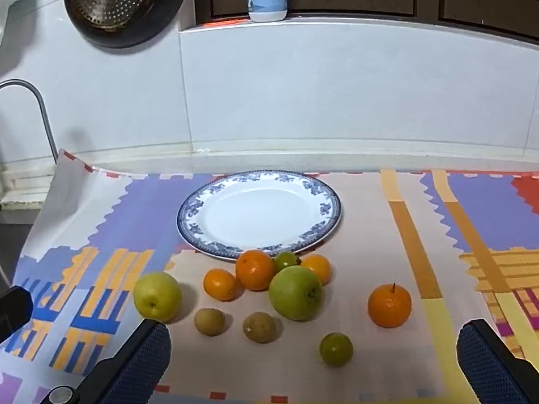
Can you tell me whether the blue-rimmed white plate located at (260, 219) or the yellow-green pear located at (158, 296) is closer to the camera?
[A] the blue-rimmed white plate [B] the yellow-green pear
[B]
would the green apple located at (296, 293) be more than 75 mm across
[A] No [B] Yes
[A]
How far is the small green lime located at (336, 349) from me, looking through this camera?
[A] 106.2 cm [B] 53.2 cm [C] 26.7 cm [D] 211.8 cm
[C]
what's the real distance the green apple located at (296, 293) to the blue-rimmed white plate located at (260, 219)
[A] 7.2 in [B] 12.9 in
[A]
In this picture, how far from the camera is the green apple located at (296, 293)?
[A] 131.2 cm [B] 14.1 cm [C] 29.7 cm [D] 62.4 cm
[C]
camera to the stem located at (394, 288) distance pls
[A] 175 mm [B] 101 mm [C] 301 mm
[C]
